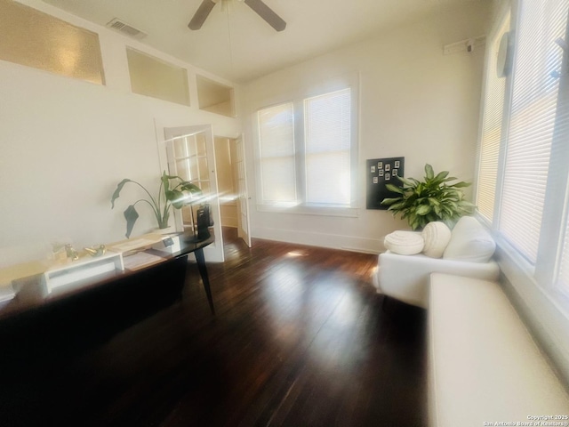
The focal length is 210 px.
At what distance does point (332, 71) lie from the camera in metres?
3.35

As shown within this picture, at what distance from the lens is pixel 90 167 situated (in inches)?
98.7

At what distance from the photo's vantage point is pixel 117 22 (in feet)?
8.10

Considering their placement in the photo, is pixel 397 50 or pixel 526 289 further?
pixel 397 50

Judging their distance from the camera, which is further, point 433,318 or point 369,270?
point 369,270

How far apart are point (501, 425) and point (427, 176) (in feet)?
8.18

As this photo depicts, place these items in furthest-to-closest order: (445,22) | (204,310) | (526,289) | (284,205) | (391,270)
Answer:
(284,205) → (445,22) → (204,310) → (391,270) → (526,289)

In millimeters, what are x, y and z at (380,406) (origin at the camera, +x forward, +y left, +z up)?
(1148, -520, -1038)

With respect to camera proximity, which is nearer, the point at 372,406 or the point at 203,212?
the point at 372,406

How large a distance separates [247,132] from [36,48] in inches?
110

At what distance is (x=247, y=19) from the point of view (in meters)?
2.50

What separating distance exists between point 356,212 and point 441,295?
7.38 feet

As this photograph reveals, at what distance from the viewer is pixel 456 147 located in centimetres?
270

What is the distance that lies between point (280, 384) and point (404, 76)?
146 inches

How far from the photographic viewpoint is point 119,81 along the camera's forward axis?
2699 millimetres

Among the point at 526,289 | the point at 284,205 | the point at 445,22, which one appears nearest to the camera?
the point at 526,289

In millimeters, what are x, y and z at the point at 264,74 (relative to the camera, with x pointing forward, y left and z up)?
(3924, 369, 2565)

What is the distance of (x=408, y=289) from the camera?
5.37 ft

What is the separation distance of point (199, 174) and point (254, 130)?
1544mm

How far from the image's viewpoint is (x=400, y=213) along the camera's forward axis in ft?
10.1

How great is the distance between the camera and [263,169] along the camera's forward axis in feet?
14.1

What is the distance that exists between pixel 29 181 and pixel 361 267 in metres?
3.81

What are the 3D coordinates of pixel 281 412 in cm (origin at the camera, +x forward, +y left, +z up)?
(114, 2, -106)
